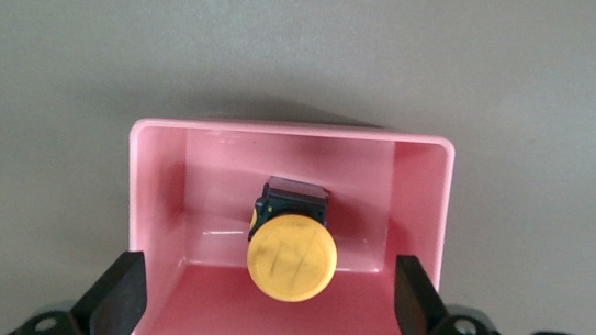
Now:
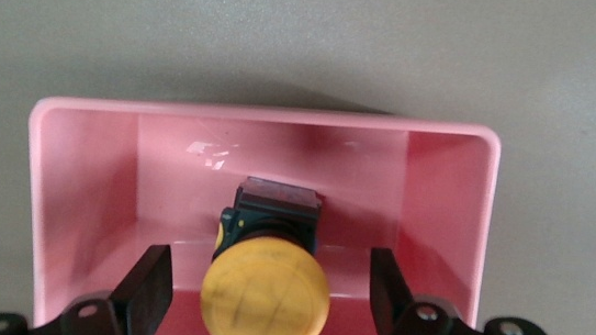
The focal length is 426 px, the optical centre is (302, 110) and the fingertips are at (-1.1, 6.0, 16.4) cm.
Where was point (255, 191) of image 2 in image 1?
[278, 186]
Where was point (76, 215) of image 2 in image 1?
[153, 204]
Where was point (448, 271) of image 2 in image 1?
[420, 247]
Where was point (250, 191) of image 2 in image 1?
[275, 186]
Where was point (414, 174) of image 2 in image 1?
[398, 173]
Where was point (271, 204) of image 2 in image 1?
[291, 196]
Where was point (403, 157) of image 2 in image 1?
[389, 161]
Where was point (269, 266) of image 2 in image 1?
[295, 233]
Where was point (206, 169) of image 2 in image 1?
[239, 170]
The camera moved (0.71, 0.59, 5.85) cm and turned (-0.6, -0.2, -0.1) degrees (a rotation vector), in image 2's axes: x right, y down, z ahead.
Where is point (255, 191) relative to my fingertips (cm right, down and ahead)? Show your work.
In image 1: (278, 186)
Lens distortion: small
Without the rotation = (278, 186) rotated by (0.6, 0.2, 0.1) degrees = (279, 181)
Disparity in x = 279 - 255 = 24 px
Pixels from centre = 279 - 302 = -23 px
Depth = (focal length × move right - pixels from centre × move ahead) / disparity = (426 × 0.71 - (-23) × 5.85) / 24 = (302.46 - (-134.55)) / 24 = 437.01 / 24 = 18.2 cm
Right of the camera = (x - centre x) × depth / focal length = (255 - 302) × 18.2 / 426 = -2.0 cm
Down from the camera = (y - centre y) × depth / focal length = (191 - 110) × 18.2 / 426 = 3.5 cm
From the fingertips = (right, down, depth) - fingertips = (-2.0, 3.5, 18.2) - (-1.1, 6.0, 16.4) = (-0.9, -2.5, 1.8) cm
Between the fingers? no
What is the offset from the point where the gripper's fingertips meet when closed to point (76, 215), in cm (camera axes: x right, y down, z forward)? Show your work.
In image 1: (153, 204)
Lens distortion: small
Without the rotation = (153, 204) rotated by (0.6, 0.2, 0.1) degrees = (155, 199)
Disparity in x = 155 - 76 = 79 px
Pixels from centre = 155 - 302 = -147 px
Depth = (focal length × move right - pixels from centre × move ahead) / disparity = (426 × 0.71 - (-147) × 5.85) / 79 = (302.46 - (-859.95)) / 79 = 1162.41 / 79 = 14.7 cm
Right of the camera = (x - centre x) × depth / focal length = (76 - 302) × 14.7 / 426 = -7.8 cm
Down from the camera = (y - centre y) × depth / focal length = (215 - 110) × 14.7 / 426 = 3.6 cm
From the fingertips = (right, down, depth) - fingertips = (-7.8, 3.6, 14.7) - (-1.1, 6.0, 16.4) = (-6.7, -2.4, -1.7) cm
Between the fingers? no
